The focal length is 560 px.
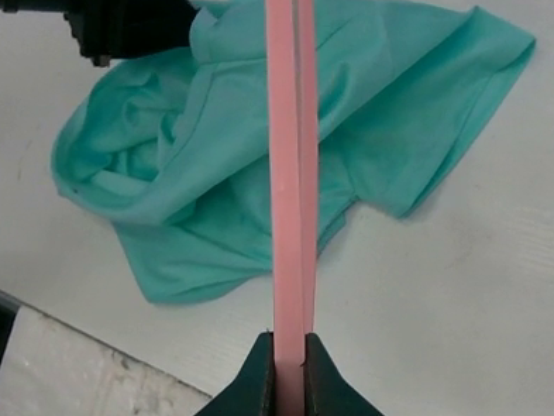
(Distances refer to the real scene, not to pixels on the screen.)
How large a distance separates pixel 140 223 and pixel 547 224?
0.956 feet

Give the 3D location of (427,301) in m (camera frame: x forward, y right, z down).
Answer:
(0.376, 0.104, 0.064)

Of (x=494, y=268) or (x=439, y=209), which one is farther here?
(x=439, y=209)

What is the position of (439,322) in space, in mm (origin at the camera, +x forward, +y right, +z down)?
(369, 111, 78)

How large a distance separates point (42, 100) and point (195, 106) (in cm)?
28.7

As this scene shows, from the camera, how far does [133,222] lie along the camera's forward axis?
0.431m

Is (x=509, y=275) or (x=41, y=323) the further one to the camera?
(x=41, y=323)

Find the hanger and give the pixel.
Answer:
(289,127)

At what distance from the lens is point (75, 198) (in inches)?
18.72

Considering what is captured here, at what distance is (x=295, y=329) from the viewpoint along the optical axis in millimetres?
120

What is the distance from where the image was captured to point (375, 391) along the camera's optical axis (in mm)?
376

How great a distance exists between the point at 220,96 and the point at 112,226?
0.668 ft

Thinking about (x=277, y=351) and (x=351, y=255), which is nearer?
(x=277, y=351)

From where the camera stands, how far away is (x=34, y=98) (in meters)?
0.611

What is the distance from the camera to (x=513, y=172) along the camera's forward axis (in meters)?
0.373

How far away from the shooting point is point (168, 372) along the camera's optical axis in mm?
454

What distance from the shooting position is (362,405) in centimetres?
9.1

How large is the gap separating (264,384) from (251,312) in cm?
33.6
